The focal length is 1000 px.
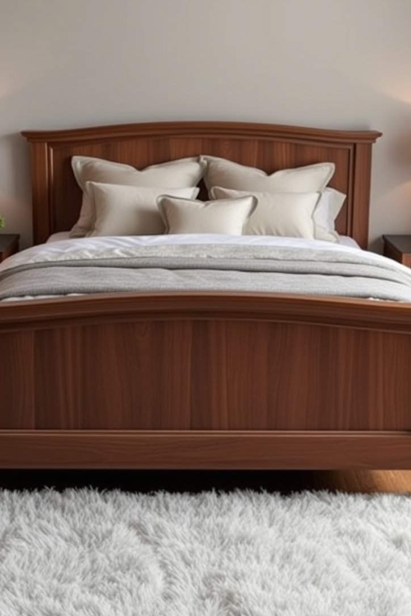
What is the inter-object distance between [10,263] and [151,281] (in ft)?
2.36

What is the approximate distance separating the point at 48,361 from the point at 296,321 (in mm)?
739

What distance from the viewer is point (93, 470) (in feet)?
11.0

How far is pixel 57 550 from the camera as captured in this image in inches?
108

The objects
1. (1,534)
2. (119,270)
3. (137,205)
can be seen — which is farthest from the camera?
(137,205)

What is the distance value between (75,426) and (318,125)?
2.19 meters

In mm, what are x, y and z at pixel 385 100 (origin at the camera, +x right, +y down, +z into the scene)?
(828, -956, 4599)

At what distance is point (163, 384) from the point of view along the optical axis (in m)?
2.99

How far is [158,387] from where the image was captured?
2989 millimetres

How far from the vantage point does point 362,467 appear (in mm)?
3034

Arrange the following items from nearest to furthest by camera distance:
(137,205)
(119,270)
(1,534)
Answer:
(1,534), (119,270), (137,205)

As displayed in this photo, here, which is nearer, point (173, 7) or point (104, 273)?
point (104, 273)

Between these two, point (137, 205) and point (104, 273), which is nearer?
point (104, 273)

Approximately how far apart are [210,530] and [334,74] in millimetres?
2471

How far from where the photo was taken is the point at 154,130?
454 centimetres

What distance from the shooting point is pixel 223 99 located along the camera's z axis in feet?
15.1

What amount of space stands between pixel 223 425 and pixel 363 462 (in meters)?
0.43

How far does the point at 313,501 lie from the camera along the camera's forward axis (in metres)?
3.04

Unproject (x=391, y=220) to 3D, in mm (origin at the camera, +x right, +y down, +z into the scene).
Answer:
(879, -413, 4727)

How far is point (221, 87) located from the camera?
4.57 metres

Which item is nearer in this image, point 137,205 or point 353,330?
point 353,330

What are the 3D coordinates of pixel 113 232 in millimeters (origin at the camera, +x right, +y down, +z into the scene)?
(-383, -312, 4155)

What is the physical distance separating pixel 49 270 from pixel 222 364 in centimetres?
79
